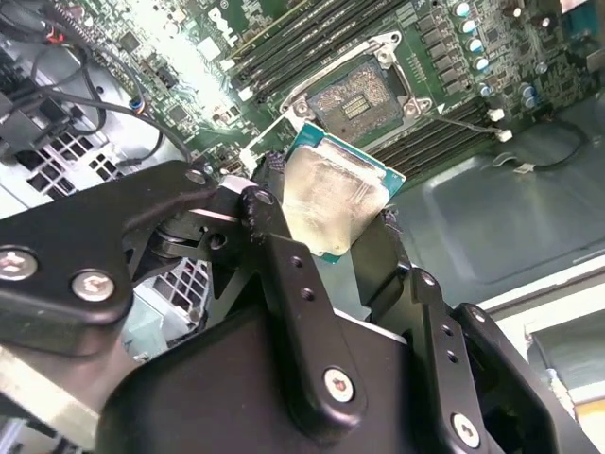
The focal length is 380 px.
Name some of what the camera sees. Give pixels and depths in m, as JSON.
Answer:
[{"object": "cpu", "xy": [332, 194], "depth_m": 0.144}]

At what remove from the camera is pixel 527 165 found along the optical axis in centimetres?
27.5

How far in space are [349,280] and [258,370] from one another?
0.237 m

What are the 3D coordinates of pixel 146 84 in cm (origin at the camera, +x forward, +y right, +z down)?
(28.6, -11.8, -10.8)

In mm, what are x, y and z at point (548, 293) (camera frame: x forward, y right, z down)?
(199, 133, 37)

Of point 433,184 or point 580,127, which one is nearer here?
point 580,127

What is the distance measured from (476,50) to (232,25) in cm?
17.3

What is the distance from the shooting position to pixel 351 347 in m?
0.081

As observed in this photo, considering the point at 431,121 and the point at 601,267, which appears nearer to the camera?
the point at 601,267

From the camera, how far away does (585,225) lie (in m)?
0.217

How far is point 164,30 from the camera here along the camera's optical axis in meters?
0.264

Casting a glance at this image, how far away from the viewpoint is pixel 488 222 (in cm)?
26.1

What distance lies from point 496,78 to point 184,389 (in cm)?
30.6

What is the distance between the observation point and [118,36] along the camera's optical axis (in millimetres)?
267

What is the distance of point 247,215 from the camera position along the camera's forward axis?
104 mm

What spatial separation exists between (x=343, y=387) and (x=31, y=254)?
0.055 metres

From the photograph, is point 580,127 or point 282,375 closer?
point 282,375

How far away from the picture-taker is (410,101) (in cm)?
28.5
